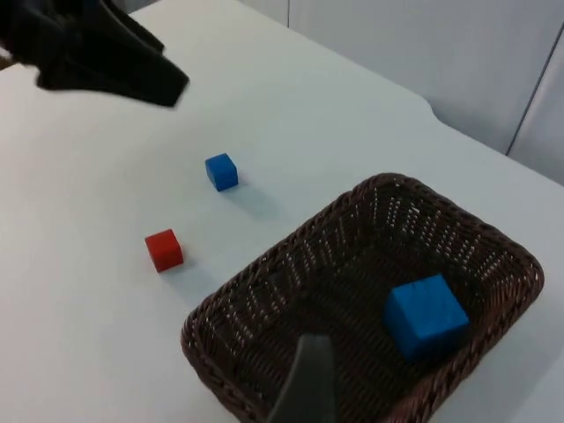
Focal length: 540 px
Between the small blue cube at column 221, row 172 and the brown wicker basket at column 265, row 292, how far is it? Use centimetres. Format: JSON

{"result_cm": 18.7}

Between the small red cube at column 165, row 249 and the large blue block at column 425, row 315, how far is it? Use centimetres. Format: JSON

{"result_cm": 26.0}

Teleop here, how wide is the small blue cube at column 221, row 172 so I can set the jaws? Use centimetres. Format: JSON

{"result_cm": 3.3}

